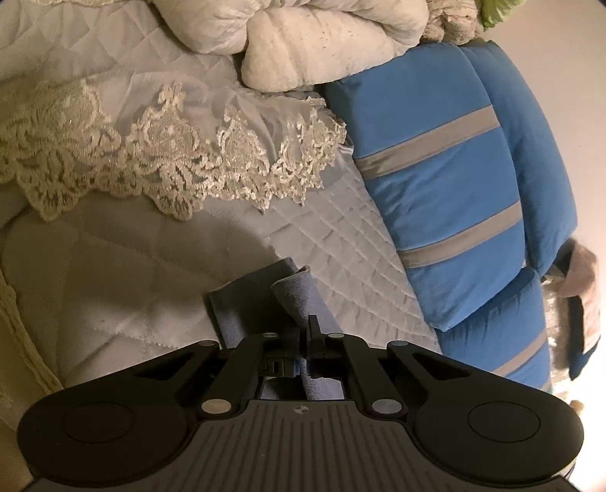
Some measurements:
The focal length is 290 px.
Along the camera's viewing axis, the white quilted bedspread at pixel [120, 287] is 11.9 cm out.
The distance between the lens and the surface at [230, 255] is 18.5 cm.
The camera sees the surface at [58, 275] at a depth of 9.5 cm.
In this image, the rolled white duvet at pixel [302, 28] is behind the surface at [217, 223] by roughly 8.2 cm.
